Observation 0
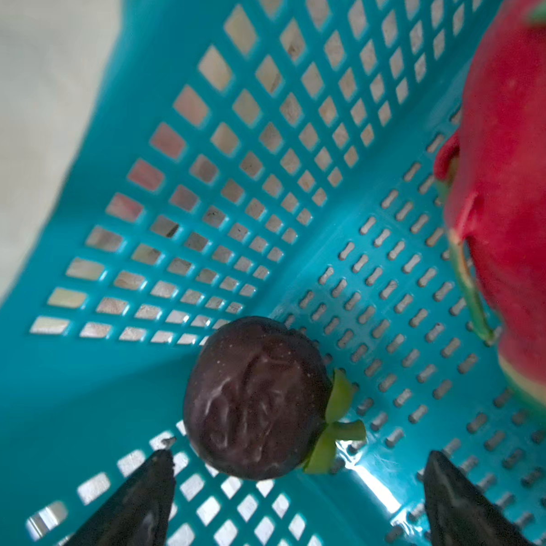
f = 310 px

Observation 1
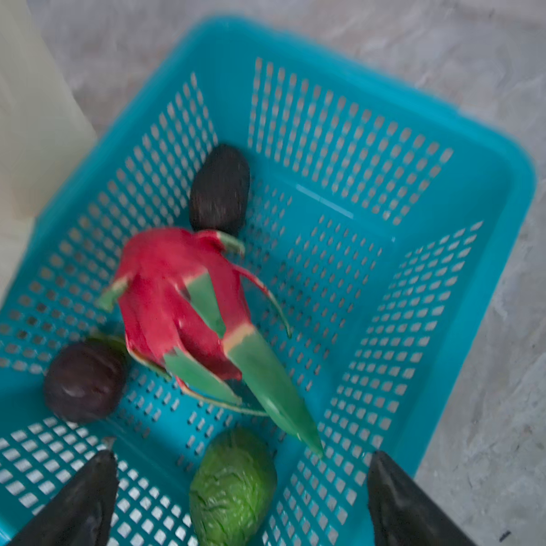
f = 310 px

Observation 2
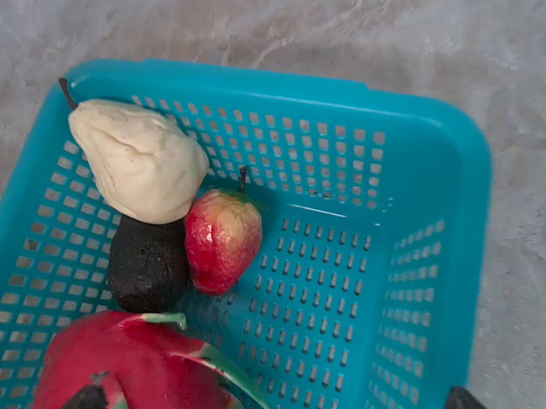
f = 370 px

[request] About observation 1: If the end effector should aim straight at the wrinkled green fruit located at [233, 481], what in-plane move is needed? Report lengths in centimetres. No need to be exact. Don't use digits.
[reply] Left by one centimetre, down by eleven centimetres.
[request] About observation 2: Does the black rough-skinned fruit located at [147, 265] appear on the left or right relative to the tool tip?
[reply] Left.
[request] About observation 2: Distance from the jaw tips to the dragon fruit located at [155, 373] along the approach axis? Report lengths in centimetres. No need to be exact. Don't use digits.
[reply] Seven centimetres.
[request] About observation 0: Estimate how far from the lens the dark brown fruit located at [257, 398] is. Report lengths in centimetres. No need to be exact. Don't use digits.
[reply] Eleven centimetres.
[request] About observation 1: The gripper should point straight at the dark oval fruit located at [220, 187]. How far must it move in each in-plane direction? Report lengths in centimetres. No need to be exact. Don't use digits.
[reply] Left by two centimetres, up by four centimetres.
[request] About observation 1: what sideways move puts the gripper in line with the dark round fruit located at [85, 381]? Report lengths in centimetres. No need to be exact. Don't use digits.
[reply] Left by twelve centimetres.
